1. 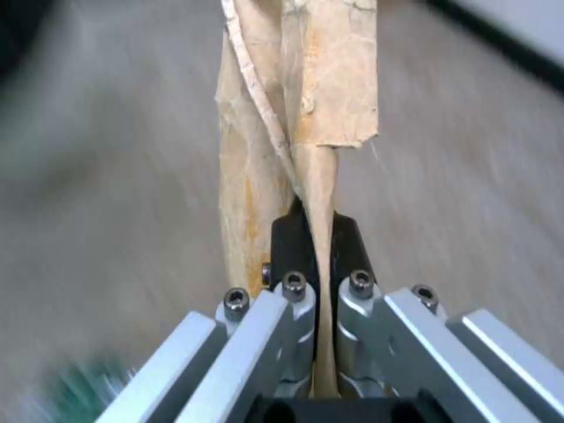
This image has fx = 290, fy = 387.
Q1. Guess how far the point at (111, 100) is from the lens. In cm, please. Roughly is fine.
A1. 52 cm.

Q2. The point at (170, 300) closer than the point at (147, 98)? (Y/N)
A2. Y.

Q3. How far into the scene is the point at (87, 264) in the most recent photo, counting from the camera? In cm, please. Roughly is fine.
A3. 39 cm.

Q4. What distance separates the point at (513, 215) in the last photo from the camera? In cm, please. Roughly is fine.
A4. 50 cm.

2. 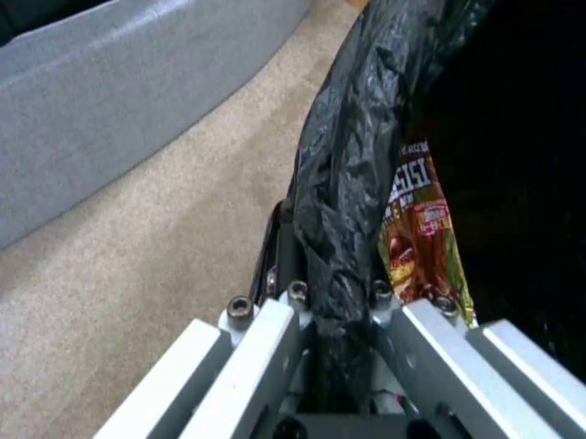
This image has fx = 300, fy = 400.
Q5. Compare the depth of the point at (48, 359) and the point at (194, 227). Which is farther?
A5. The point at (194, 227).

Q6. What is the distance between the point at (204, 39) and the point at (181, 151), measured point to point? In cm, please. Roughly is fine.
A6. 15 cm.

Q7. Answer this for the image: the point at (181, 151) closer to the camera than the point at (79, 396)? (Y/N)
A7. N.

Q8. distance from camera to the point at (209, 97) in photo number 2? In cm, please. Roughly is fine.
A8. 54 cm.

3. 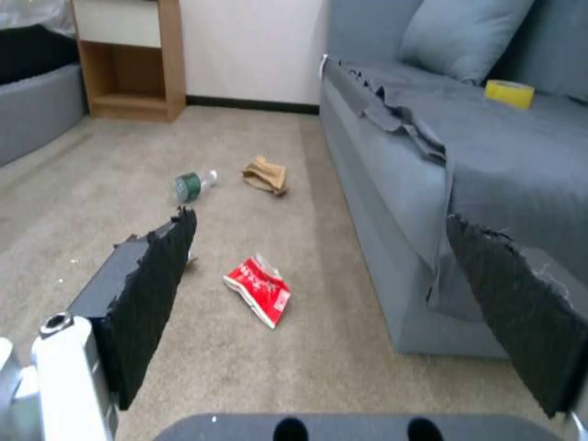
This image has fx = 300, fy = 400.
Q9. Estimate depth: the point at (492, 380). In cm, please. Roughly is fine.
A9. 58 cm.

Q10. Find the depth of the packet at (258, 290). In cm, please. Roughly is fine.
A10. 69 cm.

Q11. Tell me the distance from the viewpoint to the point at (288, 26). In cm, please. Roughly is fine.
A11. 172 cm.

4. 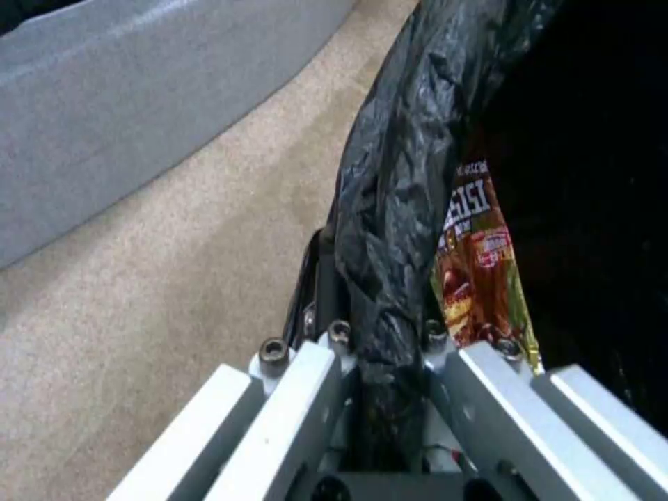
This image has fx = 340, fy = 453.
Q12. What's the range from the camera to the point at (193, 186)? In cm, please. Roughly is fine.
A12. 50 cm.

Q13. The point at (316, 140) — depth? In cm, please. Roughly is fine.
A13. 58 cm.

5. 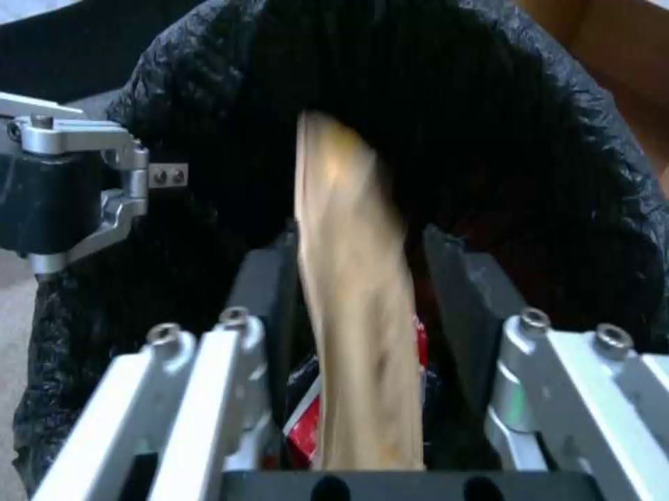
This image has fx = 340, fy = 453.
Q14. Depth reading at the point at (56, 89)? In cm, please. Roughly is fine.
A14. 47 cm.

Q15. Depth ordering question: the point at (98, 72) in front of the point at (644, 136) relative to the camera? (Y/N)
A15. Y.

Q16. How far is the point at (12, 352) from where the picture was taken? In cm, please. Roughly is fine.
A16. 50 cm.

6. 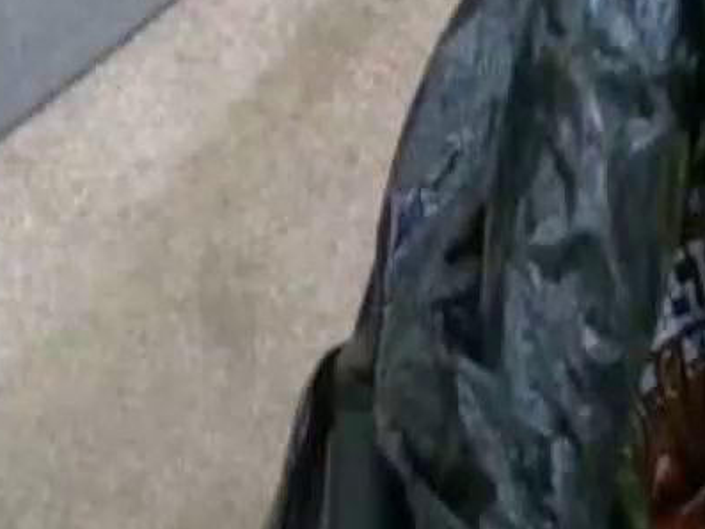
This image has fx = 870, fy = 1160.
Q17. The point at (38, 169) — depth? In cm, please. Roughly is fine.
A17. 55 cm.

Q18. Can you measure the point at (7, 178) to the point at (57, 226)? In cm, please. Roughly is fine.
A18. 4 cm.

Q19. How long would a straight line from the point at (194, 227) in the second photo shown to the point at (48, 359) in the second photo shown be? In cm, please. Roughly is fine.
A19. 22 cm.

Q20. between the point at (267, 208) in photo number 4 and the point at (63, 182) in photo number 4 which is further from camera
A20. The point at (267, 208) in photo number 4.

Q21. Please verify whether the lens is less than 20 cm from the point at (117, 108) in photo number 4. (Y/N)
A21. N.

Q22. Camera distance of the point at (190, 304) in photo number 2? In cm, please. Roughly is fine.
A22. 42 cm.

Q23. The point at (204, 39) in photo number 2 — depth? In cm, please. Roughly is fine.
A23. 47 cm.

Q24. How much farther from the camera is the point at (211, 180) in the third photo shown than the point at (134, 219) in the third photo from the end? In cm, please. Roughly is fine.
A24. 58 cm.

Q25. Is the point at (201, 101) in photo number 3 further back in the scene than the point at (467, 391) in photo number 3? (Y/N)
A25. Y.

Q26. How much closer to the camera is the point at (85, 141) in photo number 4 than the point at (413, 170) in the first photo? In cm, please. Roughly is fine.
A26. 13 cm.

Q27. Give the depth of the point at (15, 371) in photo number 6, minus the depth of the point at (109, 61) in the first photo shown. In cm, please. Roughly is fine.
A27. -8 cm.

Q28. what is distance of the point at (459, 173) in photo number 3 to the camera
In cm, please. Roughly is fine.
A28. 43 cm.

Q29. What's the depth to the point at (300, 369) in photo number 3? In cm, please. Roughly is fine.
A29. 56 cm.

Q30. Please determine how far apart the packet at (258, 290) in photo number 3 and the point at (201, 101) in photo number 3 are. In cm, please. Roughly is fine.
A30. 142 cm.

